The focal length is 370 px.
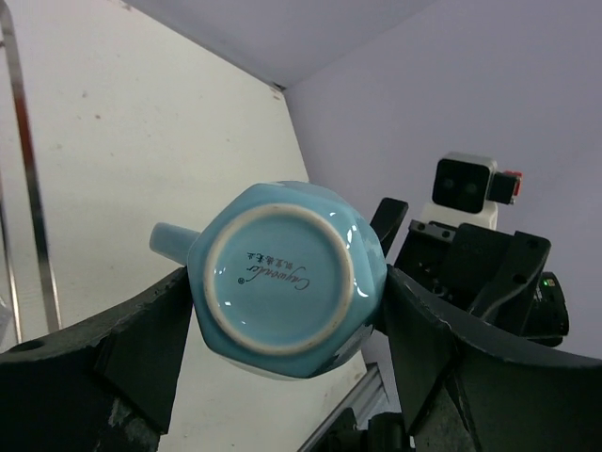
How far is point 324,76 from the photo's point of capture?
3.093 feet

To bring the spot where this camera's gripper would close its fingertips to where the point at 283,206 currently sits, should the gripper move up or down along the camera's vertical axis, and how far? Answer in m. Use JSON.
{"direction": "up", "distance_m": 0.031}

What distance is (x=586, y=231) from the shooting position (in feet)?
2.258

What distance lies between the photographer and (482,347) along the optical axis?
0.222 ft

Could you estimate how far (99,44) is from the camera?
1.526 ft

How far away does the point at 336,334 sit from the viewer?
0.114m

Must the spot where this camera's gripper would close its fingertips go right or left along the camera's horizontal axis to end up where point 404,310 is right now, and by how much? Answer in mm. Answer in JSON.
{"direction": "right", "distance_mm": 37}

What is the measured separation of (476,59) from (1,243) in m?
0.861

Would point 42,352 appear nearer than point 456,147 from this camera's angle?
Yes

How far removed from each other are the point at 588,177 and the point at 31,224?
0.866 metres

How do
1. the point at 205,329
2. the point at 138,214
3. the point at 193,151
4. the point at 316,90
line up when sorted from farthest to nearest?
the point at 316,90, the point at 193,151, the point at 138,214, the point at 205,329

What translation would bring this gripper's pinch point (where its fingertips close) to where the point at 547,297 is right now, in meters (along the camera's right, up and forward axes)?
(0.204, -0.031, 0.147)

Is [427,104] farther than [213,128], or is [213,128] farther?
[427,104]

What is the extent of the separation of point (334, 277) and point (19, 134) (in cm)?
38.0

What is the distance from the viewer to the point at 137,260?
413 mm

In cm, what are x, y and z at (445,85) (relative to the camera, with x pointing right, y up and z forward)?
(30.6, 31.8, 80.5)

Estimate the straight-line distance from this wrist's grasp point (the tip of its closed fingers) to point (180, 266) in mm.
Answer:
350

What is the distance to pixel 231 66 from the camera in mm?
749

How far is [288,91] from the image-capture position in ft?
3.257

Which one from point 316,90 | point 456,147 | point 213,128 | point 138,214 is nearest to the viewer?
point 138,214

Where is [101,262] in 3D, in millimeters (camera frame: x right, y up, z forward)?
(-212, -34, 375)

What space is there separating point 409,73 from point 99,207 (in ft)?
2.375

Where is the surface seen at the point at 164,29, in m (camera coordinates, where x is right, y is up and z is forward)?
(-0.233, 0.325, 0.593)

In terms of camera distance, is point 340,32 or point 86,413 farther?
point 340,32

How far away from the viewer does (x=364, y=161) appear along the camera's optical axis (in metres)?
0.895

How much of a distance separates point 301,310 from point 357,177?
0.813m

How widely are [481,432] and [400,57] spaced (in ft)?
3.003
